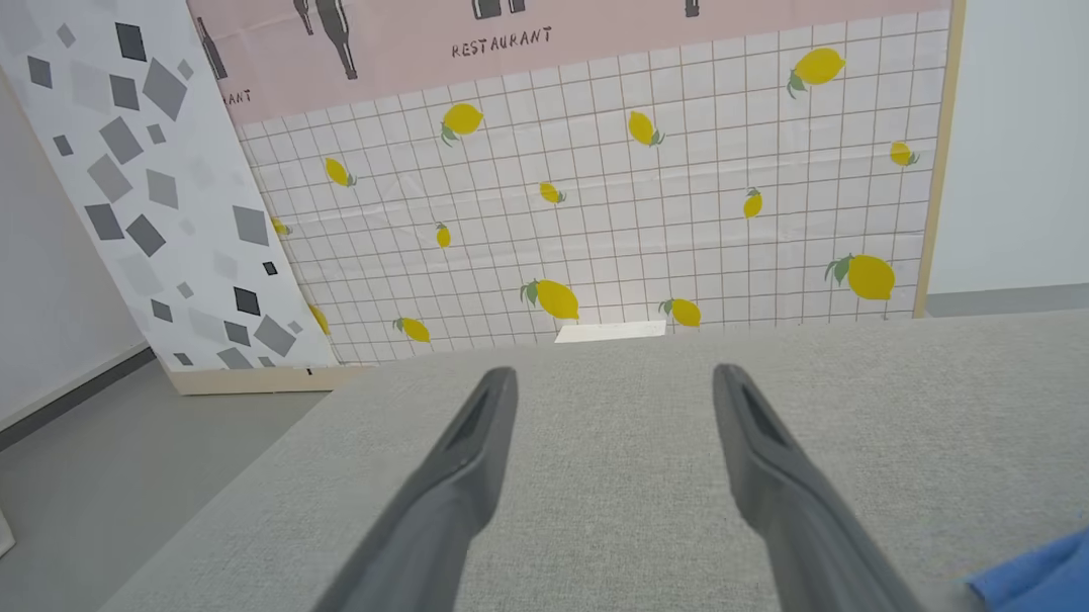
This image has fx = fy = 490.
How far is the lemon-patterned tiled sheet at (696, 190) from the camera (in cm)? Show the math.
Actual size: about 124.0 cm
Endpoints: (284, 241), (934, 162)
Size in the image = sqrt((934 - 284)^2 + (241 - 162)^2) = 655 px
Distance = focal length * actual size / size in the image = 490 * 124.0 / 655 = 92.8 cm
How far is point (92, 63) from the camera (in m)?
0.917
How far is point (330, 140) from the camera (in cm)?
92.2
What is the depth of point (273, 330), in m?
1.185
